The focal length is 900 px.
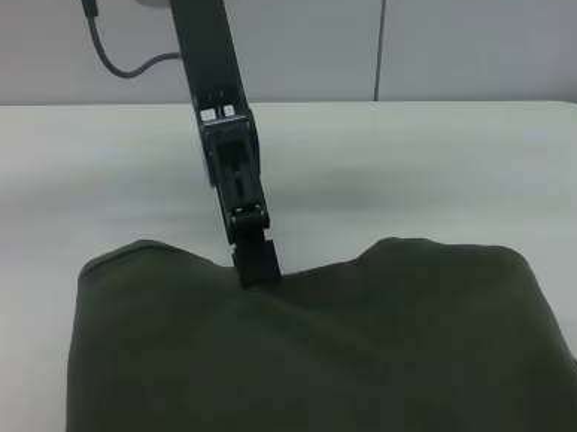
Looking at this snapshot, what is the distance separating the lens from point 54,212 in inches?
21.86

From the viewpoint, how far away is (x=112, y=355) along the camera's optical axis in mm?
403

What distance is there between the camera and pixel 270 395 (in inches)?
14.93

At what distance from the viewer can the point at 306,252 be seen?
52.0 centimetres

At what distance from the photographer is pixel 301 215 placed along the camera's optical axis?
0.566 meters

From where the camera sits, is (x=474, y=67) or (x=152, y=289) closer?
(x=152, y=289)

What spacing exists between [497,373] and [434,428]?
49 millimetres

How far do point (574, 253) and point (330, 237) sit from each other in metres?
0.144

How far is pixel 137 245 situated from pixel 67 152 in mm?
171

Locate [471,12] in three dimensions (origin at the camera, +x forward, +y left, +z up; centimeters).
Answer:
(77.4, -15.9, 17.7)

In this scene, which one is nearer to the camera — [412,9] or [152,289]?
[152,289]

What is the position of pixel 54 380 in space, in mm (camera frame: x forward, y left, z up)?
(403, 102, -71)

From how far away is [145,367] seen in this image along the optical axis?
39.5 cm

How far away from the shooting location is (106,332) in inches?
16.48

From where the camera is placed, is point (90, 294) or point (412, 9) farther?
point (412, 9)

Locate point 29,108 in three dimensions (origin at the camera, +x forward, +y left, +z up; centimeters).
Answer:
(72.3, 20.5, 8.6)

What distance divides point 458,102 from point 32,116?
36.3 centimetres

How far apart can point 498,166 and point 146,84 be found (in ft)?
0.963

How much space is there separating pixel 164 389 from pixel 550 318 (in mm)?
188

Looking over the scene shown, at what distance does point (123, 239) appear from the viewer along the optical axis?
0.526 meters

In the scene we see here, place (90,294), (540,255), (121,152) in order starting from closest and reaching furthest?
(90,294), (540,255), (121,152)

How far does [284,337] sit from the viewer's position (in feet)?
1.371

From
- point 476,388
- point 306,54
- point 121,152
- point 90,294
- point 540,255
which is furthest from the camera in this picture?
point 306,54
